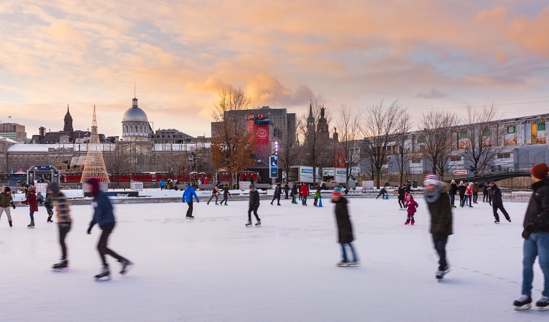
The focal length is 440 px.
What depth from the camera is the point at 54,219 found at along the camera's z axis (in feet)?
60.6

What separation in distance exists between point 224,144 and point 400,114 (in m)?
20.6

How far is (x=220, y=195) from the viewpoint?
34.7 metres

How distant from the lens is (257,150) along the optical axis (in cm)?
6019

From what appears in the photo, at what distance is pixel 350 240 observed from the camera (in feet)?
27.2

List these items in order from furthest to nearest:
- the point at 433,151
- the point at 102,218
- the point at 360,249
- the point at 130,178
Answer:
the point at 130,178
the point at 433,151
the point at 360,249
the point at 102,218

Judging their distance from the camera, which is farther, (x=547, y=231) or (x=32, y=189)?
(x=32, y=189)

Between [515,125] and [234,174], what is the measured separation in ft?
121

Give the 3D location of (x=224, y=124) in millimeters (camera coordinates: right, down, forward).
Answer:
(-5151, -3719, 45469)

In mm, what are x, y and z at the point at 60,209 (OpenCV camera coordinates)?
(-3855, 866, 7984)

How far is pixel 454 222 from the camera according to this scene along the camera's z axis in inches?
659

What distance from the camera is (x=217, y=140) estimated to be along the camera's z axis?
4600cm

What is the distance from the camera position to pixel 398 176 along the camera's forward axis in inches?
2549

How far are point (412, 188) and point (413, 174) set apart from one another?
44.6 feet

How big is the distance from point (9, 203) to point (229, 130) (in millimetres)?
30774

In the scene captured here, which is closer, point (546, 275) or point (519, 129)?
point (546, 275)

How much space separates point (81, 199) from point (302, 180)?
96.3 feet

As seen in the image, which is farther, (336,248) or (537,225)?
(336,248)

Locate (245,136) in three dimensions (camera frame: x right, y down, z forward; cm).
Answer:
(-301, -262, 4644)

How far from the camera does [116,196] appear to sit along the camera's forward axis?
109 feet

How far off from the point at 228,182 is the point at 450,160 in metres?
29.4

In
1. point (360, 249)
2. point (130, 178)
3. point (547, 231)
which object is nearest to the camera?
point (547, 231)

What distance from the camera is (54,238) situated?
1262 centimetres
